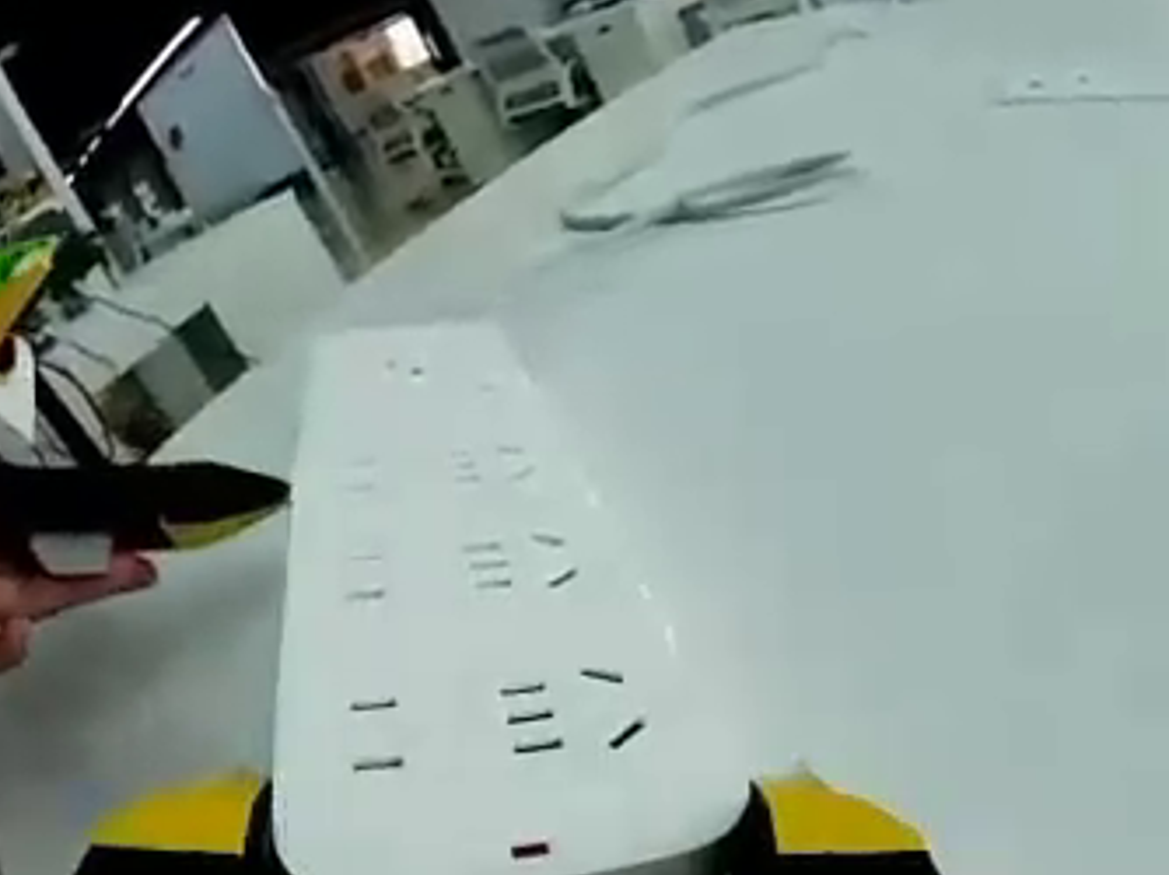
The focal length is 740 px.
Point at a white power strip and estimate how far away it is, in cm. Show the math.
Pixel: (505, 621)
Endpoints: (281, 649), (680, 649)
Size in the image = 680 - 281 = 399 px
True size ~ 7.0 cm
Depth = focal length * true size / size in the image = 740 * 7.0 / 399 = 13.0 cm
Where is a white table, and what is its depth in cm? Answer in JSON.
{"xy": [1142, 411], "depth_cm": 13.7}
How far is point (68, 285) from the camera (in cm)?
258.8
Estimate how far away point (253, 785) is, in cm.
9.6
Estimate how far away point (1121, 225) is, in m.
0.196
